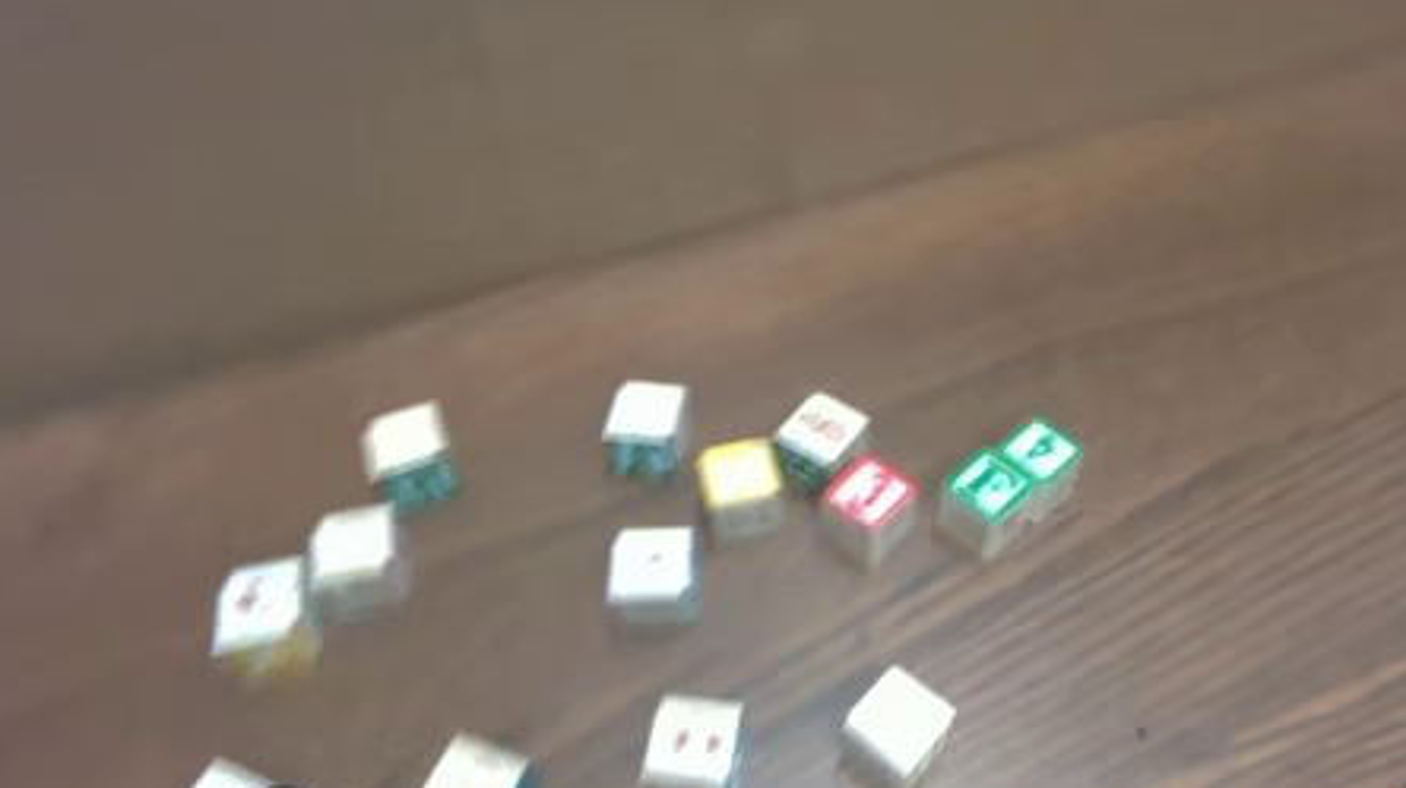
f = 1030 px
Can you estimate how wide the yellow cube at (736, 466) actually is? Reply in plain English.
The yellow cube at (736, 466) is roughly 1.3 inches across.
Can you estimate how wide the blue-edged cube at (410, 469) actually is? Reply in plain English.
The blue-edged cube at (410, 469) is roughly 1.4 inches across.
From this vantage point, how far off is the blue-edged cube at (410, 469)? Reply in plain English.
The distance between the lens and the blue-edged cube at (410, 469) is 17.8 inches.
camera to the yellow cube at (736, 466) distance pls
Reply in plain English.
The distance from the camera to the yellow cube at (736, 466) is 17.7 inches.
